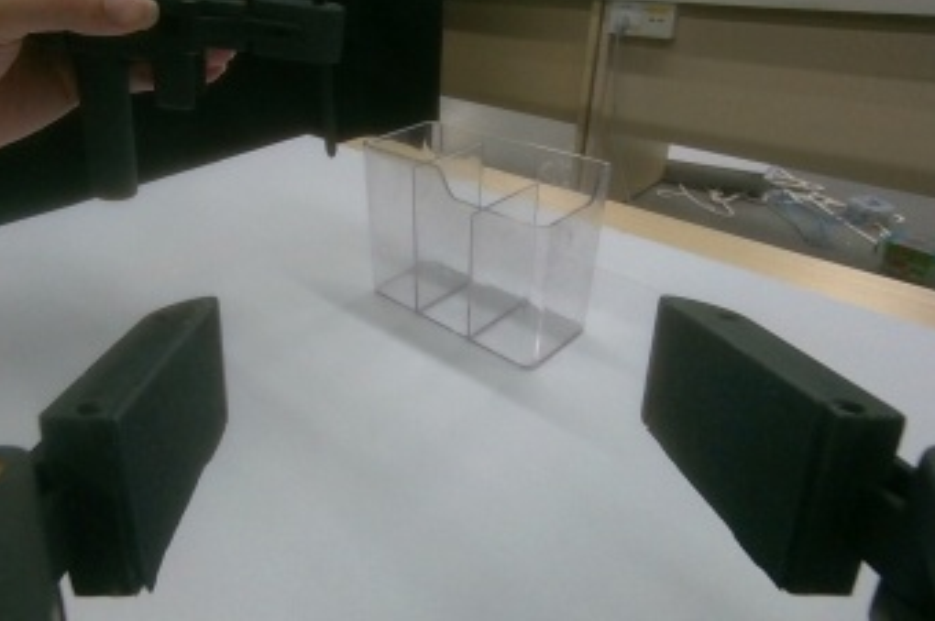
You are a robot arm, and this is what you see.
true width of the organizer ... 13.2 cm
